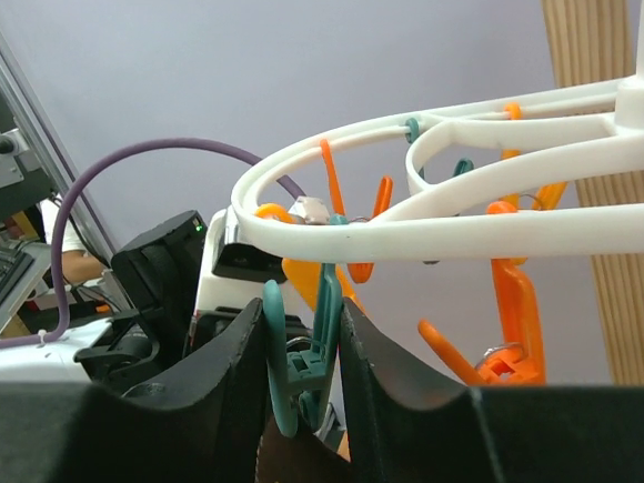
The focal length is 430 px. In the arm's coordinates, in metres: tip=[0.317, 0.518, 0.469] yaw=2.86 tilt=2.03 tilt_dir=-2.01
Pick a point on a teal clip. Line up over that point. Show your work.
Teal clip: at (303, 372)
Spot straight below the gripper: (303, 310)
Error right in the picture ~ -0.004 m
Error up in the picture ~ -0.018 m
Picture right, in the arm's axes = (cos(yaw), sin(yaw)) = (cos(2.86), sin(2.86)) = (-0.961, 0.278)
Picture up, in the arm's axes = (-sin(yaw), cos(yaw)) = (-0.278, -0.961)
Move = error right * picture right + error up * picture up = -0.004 * (-0.961, 0.278) + (-0.018) * (-0.278, -0.961) = (0.009, 0.016) m
New position = tip + move = (0.317, 0.518) + (0.009, 0.016) = (0.326, 0.534) m
Length of the move = sqrt(0.009**2 + 0.016**2) = 0.018 m
Lined up before the move (within 0.02 m)? 0.018 < 0.02, so yes
